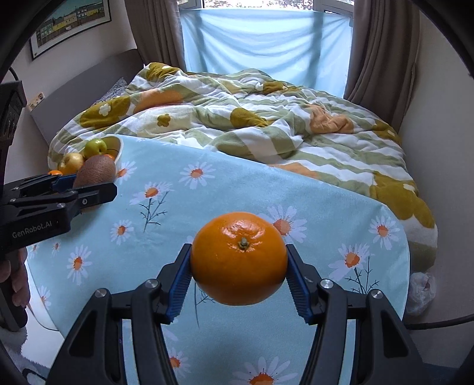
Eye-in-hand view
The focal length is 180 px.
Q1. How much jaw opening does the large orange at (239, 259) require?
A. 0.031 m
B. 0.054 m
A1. B.

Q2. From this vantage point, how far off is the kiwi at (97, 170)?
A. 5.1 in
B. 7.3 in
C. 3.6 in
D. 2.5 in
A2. A.

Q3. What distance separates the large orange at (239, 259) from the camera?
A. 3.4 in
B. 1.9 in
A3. A.

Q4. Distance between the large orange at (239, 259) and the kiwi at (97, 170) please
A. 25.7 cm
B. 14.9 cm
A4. B.

